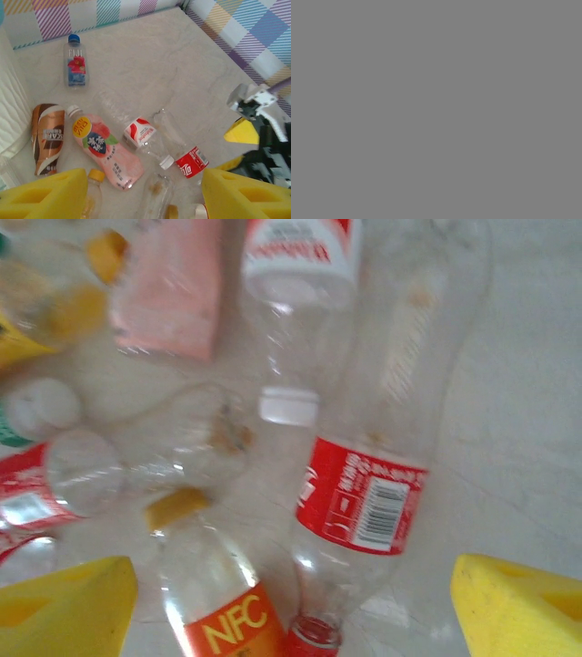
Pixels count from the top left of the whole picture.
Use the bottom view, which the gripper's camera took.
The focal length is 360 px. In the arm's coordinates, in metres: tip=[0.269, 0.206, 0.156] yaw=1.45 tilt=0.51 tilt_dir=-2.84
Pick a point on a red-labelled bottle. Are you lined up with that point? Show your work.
Red-labelled bottle: at (364, 501)
Going straight down, the gripper lands at: (329, 513)
Gap right in the picture ≈ 0.016 m
Gap up in the picture ≈ 0.007 m
Picture right, in the arm's axes = (cos(yaw), sin(yaw)) = (cos(1.45), sin(1.45)) = (0.121, 0.993)
Picture up, in the arm's axes = (-sin(yaw), cos(yaw)) = (-0.993, 0.121)
Move = gap right · picture right + gap up · picture up = 0.016 · (0.121, 0.993) + 0.007 · (-0.993, 0.121) = (-0.005, 0.017) m
New position = tip + move = (0.269, 0.206) + (-0.005, 0.017) = (0.264, 0.223) m
Length of the move = √((-0.005)² + 0.017²) = 0.018 m
Lined up (within 0.02 m)? 0.018 < 0.02, so yes
